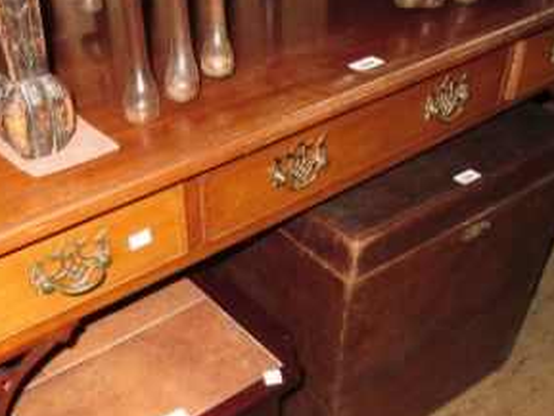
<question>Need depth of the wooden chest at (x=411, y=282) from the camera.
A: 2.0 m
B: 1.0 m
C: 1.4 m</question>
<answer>C</answer>
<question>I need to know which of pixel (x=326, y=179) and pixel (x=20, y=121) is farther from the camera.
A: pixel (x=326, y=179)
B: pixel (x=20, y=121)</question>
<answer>A</answer>
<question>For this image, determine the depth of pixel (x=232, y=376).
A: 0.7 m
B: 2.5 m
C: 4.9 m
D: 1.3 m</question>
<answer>D</answer>
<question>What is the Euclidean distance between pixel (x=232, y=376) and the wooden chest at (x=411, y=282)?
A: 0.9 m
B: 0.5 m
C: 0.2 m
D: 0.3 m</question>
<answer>D</answer>
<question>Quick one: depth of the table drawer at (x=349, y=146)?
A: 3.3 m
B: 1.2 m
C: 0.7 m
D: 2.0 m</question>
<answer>B</answer>
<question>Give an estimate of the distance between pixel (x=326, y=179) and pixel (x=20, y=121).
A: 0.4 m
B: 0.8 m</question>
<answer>A</answer>
